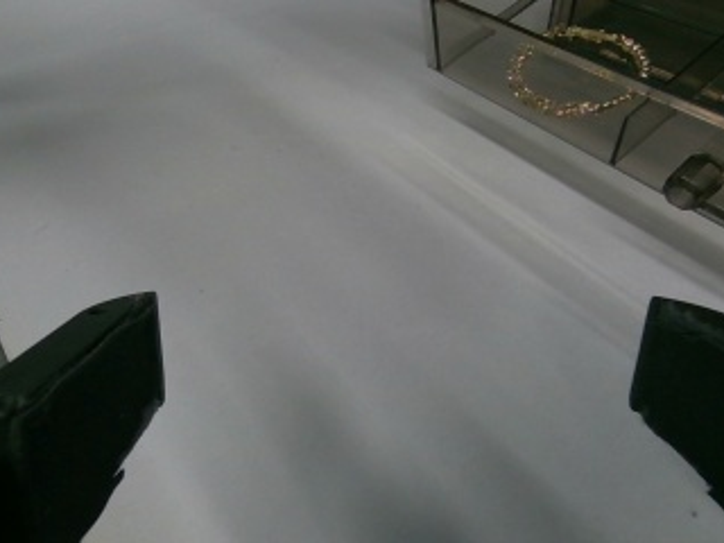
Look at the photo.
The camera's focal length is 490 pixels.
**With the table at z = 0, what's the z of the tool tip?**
0.044 meters

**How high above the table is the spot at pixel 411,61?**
0.000 meters

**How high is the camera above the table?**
0.140 meters

